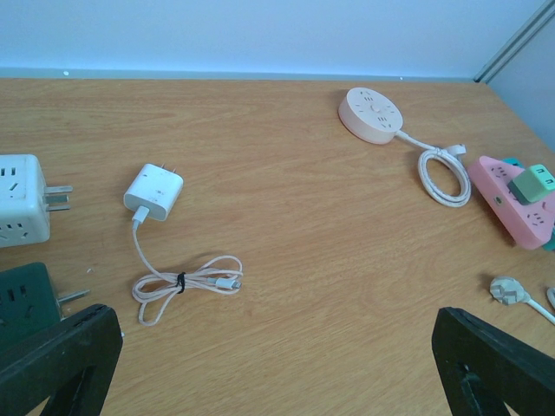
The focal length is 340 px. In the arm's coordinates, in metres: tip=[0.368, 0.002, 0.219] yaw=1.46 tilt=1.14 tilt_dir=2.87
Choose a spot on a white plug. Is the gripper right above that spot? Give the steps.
White plug: at (28, 201)
Where the gripper would land: (186, 411)
Offset right in the picture ≈ -0.142 m
Offset up in the picture ≈ 0.118 m
Picture right, in the arm's axes = (cos(yaw), sin(yaw)) = (cos(1.46), sin(1.46)) = (0.111, 0.994)
Picture up, in the arm's axes = (-sin(yaw), cos(yaw)) = (-0.994, 0.111)
Move = offset right × picture right + offset up × picture up = -0.142 × (0.111, 0.994) + 0.118 × (-0.994, 0.111) = (-0.133, -0.128) m
Target = tip + move = (0.368, 0.002) + (-0.133, -0.128) = (0.235, -0.126) m
Distance to move = √((-0.133)² + (-0.128)²) = 0.185 m
Lined up (within 0.02 m)? 0.185 ≥ 0.02, so no
